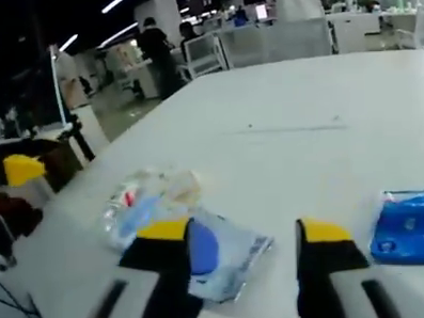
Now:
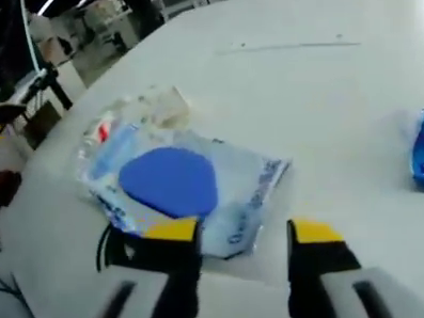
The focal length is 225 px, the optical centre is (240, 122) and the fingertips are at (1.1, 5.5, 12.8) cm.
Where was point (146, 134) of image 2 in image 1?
[164, 207]
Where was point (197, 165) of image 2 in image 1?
[203, 235]
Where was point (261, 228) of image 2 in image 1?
[244, 284]
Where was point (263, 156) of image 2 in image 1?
[255, 233]
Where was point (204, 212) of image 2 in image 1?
[207, 270]
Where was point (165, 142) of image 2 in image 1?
[179, 215]
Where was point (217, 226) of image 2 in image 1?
[215, 281]
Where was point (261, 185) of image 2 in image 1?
[250, 254]
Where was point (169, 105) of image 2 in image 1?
[184, 183]
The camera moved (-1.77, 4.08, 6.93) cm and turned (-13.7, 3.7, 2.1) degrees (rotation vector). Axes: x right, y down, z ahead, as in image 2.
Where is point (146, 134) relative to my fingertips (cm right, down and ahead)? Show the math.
In image 1: (164, 207)
Lens distortion: too large to triangulate
Estimated depth ≈ 25.4 cm
Right of the camera ≈ -11.3 cm
Down from the camera ≈ 1.5 cm
From the fingertips = (right, down, depth) − fingertips = (-11.3, 1.5, 25.4) − (1.1, 5.5, 12.8) = (-12.4, -4.0, 12.6) cm
If I closed now, would that point be between the fingertips? no
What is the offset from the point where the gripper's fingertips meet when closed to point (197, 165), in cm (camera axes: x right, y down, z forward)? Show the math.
In image 1: (203, 235)
Lens distortion: too large to triangulate
Estimated depth ≈ 20.9 cm
Right of the camera ≈ -4.1 cm
Down from the camera ≈ 4.2 cm
From the fingertips = (right, down, depth) − fingertips = (-4.1, 4.2, 20.9) − (1.1, 5.5, 12.8) = (-5.2, -1.3, 8.1) cm
If I closed now, would that point be between the fingertips? no
